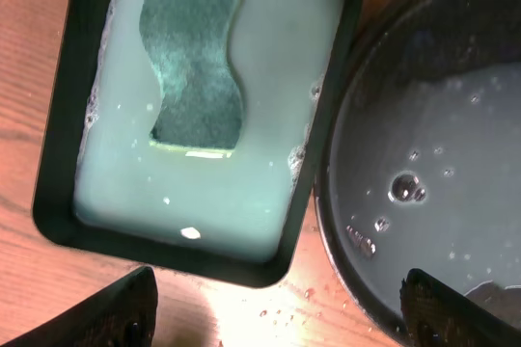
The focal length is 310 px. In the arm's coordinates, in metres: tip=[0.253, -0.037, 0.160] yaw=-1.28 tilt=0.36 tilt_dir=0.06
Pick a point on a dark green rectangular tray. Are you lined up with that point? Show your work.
Dark green rectangular tray: pixel (56, 125)
Spot straight below the gripper: (262, 193)
Offset right in the picture ≈ -0.146 m
Offset up in the picture ≈ 0.054 m
Picture right, in the arm's axes = (cos(yaw), sin(yaw)) = (cos(-1.28), sin(-1.28)) = (0.287, -0.958)
Picture up, in the arm's axes = (-sin(yaw), cos(yaw)) = (0.958, 0.287)
Move = offset right × picture right + offset up × picture up = -0.146 × (0.287, -0.958) + 0.054 × (0.958, 0.287) = (0.010, 0.155) m
Goal = tip + move = (0.253, -0.037) + (0.010, 0.155) = (0.263, 0.118) m
Distance to move = √(0.010² + 0.155²) = 0.155 m
Lined up (within 0.02 m)? 0.155 ≥ 0.02, so no
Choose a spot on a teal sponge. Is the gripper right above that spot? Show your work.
Teal sponge: pixel (196, 77)
Spot straight below the gripper: (262, 193)
Offset right in the picture ≈ -0.049 m
Offset up in the picture ≈ 0.089 m
Picture right, in the arm's axes = (cos(yaw), sin(yaw)) = (cos(-1.28), sin(-1.28)) = (0.287, -0.958)
Picture up, in the arm's axes = (-sin(yaw), cos(yaw)) = (0.958, 0.287)
Move = offset right × picture right + offset up × picture up = -0.049 × (0.287, -0.958) + 0.089 × (0.958, 0.287) = (0.071, 0.072) m
Goal = tip + move = (0.253, -0.037) + (0.071, 0.072) = (0.324, 0.035) m
Distance to move = √(0.071² + 0.072²) = 0.101 m
Lined up (within 0.02 m)? 0.101 ≥ 0.02, so no
